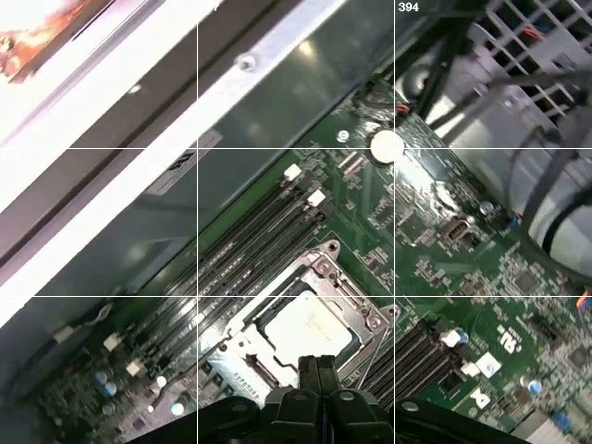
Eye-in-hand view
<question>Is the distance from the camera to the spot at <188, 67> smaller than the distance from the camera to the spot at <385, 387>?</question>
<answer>yep</answer>
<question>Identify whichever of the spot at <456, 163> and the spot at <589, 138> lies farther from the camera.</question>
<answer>spot at <456, 163></answer>
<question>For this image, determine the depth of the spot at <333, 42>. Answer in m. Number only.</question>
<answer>0.142</answer>
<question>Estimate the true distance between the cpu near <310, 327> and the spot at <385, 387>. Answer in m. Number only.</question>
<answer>0.061</answer>
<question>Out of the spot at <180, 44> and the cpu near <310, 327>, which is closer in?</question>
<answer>spot at <180, 44></answer>
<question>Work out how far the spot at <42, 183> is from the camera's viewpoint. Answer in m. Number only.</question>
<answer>0.080</answer>
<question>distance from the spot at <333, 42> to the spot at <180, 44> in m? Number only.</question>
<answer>0.081</answer>
